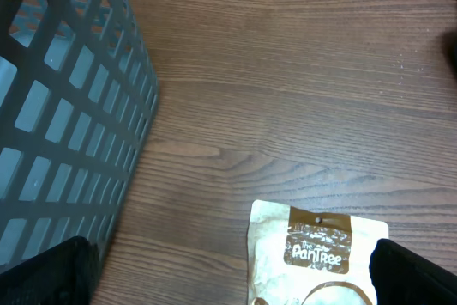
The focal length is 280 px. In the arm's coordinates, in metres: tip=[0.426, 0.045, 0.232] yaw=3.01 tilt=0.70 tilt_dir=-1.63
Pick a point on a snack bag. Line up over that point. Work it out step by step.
Snack bag: pixel (309, 247)
Going straight down, the gripper lands at: (237, 233)
Offset right in the image ≈ 0.082 m
Offset up in the image ≈ -0.015 m
Image right, in the arm's axes = (cos(yaw), sin(yaw)) = (cos(3.01), sin(3.01)) = (-0.991, 0.131)
Image up, in the arm's axes = (-sin(yaw), cos(yaw)) = (-0.131, -0.991)
Move = offset right × image right + offset up × image up = 0.082 × (-0.991, 0.131) + (-0.015) × (-0.131, -0.991) = (-0.079, 0.026) m
Goal = tip + move = (0.426, 0.045) + (-0.079, 0.026) = (0.347, 0.071) m
Length of the move = √((-0.079)² + 0.026²) = 0.083 m
Lined up before the move (within 0.02 m)? 0.083 ≥ 0.02, so no
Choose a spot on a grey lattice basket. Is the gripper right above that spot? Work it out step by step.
Grey lattice basket: pixel (55, 86)
Going straight down, the gripper lands at: (237, 233)
Offset right in the image ≈ -0.104 m
Offset up in the image ≈ 0.088 m
Image right, in the arm's axes = (cos(yaw), sin(yaw)) = (cos(3.01), sin(3.01)) = (-0.991, 0.131)
Image up, in the arm's axes = (-sin(yaw), cos(yaw)) = (-0.131, -0.991)
Move = offset right × image right + offset up × image up = -0.104 × (-0.991, 0.131) + 0.088 × (-0.131, -0.991) = (0.092, -0.101) m
Goal = tip + move = (0.426, 0.045) + (0.092, -0.101) = (0.518, -0.056) m
Length of the move = √(0.092² + (-0.101)²) = 0.137 m
Lined up (within 0.02 m)? 0.137 ≥ 0.02, so no
